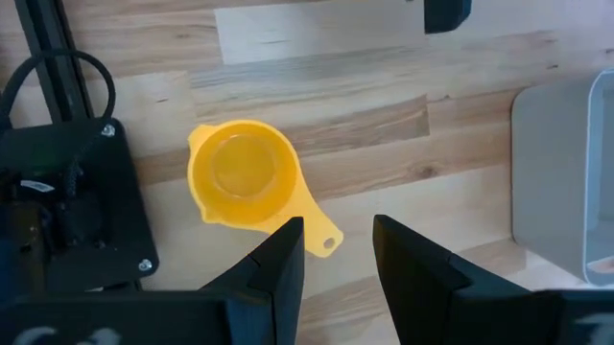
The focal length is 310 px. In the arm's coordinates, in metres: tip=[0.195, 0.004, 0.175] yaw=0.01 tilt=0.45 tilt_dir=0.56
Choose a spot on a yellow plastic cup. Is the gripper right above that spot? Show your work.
Yellow plastic cup: pixel (252, 184)
Going straight down, the gripper lands at: (245, 176)
Gap right in the image ≈ 0.006 m
Gap up in the image ≈ -0.008 m
Image right, in the arm's axes = (cos(yaw), sin(yaw)) = (cos(0.01), sin(0.01)) = (1.000, 0.010)
Image up, in the arm's axes = (-sin(yaw), cos(yaw)) = (-0.010, 1.000)
Move = gap right × image right + gap up × image up = 0.006 × (1.000, 0.010) + (-0.008) × (-0.010, 1.000) = (0.006, -0.008) m
Target = tip + move = (0.195, 0.004) + (0.006, -0.008) = (0.201, -0.004) m
Length of the move = √(0.006² + (-0.008)²) = 0.010 m
Lined up (within 0.02 m)? 0.010 < 0.02, so yes
